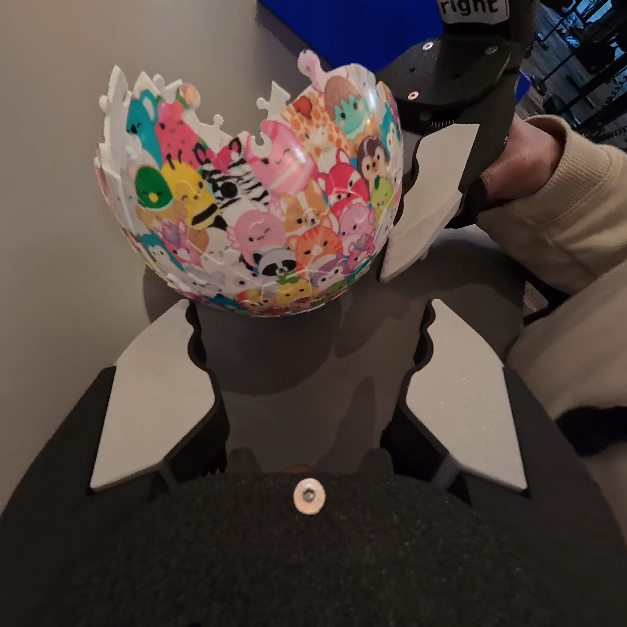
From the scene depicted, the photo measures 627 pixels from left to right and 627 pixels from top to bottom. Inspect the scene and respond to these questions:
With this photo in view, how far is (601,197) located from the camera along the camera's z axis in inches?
8.30

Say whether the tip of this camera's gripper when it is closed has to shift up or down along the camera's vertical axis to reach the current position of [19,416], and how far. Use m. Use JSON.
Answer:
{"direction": "down", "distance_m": 0.057}

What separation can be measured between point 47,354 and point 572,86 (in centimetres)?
522.0

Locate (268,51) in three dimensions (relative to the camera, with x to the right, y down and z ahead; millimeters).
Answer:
(-44, -259, 260)

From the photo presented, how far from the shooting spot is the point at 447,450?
6.0cm

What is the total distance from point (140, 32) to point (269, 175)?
260 millimetres

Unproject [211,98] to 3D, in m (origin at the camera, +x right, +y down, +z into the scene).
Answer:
(-0.084, -0.177, 0.216)

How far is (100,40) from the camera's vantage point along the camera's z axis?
0.190m

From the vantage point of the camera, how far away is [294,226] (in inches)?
3.00

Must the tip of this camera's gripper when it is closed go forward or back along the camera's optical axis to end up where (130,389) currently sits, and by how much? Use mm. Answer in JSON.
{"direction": "back", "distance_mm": 68}

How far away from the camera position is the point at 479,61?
0.142 m

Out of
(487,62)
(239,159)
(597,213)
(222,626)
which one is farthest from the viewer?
(597,213)

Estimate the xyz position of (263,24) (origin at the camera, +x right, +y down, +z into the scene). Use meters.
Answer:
(-0.051, -0.294, 0.268)

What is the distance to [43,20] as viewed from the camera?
17.7 cm

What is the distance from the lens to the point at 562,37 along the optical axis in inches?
142.94

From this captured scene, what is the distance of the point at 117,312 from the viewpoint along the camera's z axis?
0.487ft

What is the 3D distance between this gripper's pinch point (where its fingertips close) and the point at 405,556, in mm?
113

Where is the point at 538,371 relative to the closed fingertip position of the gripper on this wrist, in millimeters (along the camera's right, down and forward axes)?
(209, 63, 99)

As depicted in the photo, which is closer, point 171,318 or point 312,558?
point 312,558

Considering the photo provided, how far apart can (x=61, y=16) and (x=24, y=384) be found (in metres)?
0.251

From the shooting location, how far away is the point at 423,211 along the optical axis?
0.426 feet

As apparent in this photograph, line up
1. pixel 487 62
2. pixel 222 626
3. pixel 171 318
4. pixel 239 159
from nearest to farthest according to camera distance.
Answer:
pixel 222 626
pixel 239 159
pixel 171 318
pixel 487 62

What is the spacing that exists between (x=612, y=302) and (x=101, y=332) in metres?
0.366

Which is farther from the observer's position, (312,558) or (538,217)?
(538,217)

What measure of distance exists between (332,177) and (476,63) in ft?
0.478

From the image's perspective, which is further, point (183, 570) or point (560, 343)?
point (560, 343)

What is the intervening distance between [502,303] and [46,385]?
38.9 cm
